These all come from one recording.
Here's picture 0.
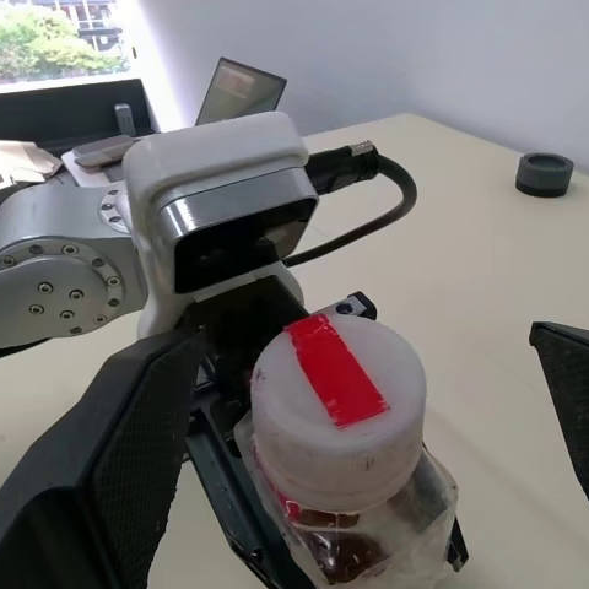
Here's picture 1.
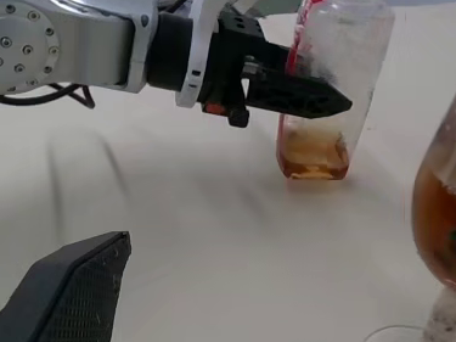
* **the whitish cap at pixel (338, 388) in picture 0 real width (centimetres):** 4
